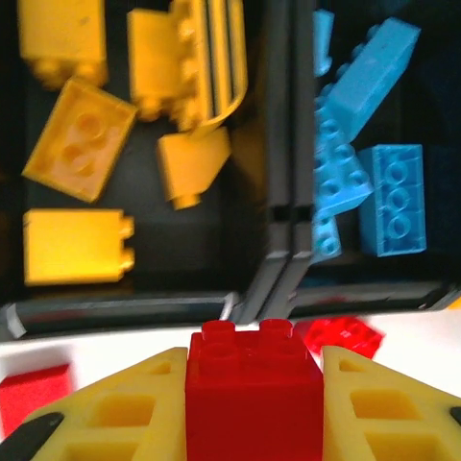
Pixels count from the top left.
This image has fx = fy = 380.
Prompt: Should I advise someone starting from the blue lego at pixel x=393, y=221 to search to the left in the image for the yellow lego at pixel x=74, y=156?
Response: yes

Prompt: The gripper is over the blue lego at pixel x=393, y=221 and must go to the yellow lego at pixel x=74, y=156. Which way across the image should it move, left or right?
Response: left

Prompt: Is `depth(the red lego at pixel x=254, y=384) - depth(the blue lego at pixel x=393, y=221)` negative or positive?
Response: negative

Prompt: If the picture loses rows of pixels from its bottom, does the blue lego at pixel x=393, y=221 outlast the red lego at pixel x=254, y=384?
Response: yes

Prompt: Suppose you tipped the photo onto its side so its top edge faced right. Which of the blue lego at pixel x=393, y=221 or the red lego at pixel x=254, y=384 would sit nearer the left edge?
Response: the red lego

